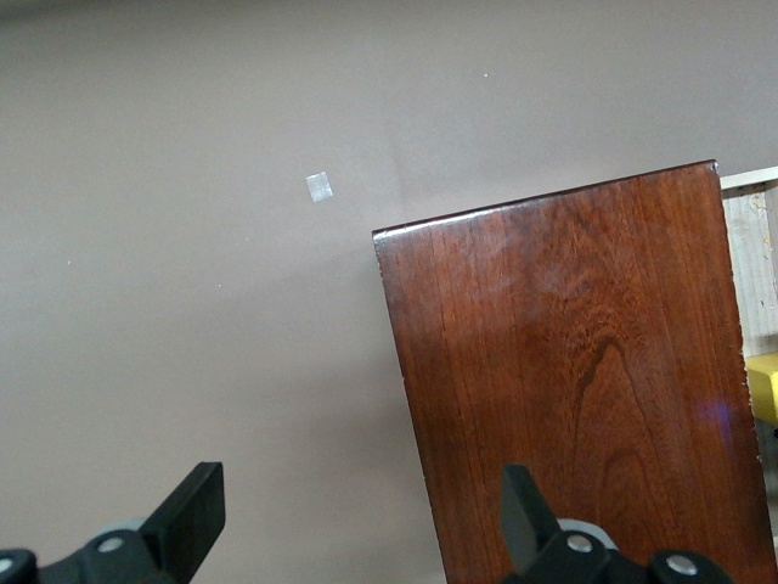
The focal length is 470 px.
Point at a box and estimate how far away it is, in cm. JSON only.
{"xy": [585, 377], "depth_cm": 35.3}
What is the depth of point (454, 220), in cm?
34.5
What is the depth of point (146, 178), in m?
0.55
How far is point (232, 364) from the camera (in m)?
0.57
